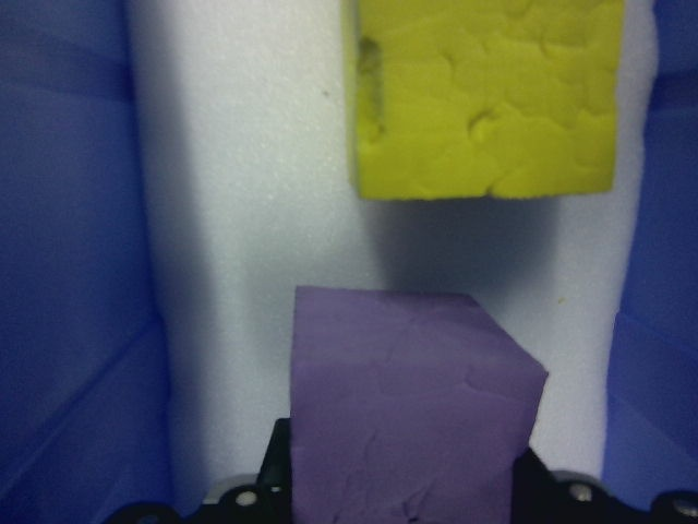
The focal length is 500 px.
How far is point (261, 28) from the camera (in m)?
0.16
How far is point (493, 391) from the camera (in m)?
0.12
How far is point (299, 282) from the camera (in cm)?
18.1
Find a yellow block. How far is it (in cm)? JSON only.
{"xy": [485, 98], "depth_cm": 11.4}
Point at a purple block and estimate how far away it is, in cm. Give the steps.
Pixel: (410, 404)
Opposite edges: (290, 405), (538, 405)
Apparent size = 538 - 290 = 248 px
Real size ≈ 5.9 cm
Depth = focal length * real size / apparent size = 500 * 5.9 / 248 = 11.9 cm
